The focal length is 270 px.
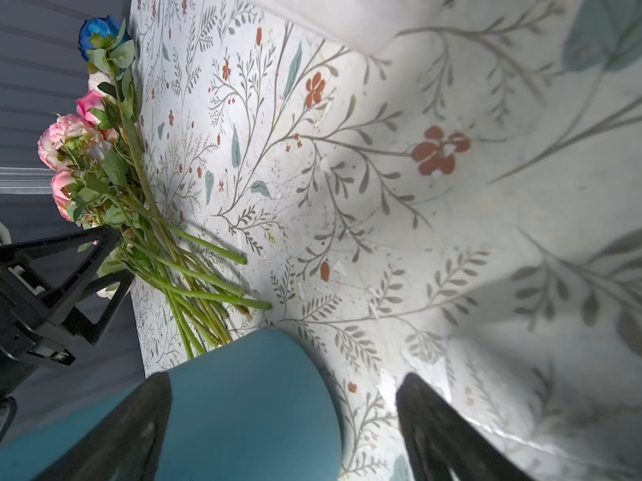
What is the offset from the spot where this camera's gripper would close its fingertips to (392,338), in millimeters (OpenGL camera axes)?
(46, 6, -38)

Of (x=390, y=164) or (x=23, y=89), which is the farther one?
(x=23, y=89)

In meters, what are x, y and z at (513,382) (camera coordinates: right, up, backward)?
(0.064, -0.045, -0.102)

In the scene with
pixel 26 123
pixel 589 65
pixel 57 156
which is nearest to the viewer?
pixel 589 65

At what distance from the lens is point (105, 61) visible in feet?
1.142

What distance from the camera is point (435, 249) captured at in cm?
11.4

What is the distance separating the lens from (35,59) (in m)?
0.405

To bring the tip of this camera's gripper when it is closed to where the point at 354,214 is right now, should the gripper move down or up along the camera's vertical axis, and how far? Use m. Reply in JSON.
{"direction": "up", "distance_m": 0.061}

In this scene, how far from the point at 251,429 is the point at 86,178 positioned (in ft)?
1.441

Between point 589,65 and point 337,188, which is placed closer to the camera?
point 589,65

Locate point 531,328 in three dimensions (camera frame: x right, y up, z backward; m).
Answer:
(0.066, -0.026, -0.097)

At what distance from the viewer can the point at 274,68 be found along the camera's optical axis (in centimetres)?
16.7

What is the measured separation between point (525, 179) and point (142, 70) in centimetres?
47.7

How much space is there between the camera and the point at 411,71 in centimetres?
11.2

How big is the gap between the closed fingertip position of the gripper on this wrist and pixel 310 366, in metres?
0.067

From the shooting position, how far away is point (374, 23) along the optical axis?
10.2 centimetres

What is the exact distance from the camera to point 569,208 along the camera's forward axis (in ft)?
0.288

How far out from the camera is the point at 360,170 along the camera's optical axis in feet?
0.436

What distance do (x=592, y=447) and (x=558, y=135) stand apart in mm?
85

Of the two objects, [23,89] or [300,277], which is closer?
[300,277]

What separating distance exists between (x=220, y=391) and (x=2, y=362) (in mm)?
188

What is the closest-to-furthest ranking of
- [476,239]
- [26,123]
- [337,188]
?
[476,239] < [337,188] < [26,123]

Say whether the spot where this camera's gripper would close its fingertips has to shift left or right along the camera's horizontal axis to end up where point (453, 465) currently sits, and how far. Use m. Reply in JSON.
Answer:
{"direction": "right", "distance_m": 0.046}

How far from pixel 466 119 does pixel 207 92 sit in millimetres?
220

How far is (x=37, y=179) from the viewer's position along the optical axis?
0.601 meters

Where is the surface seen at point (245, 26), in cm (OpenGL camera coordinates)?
(-5.4, 14.2, -18.3)

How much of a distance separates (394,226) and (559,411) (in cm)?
7.5
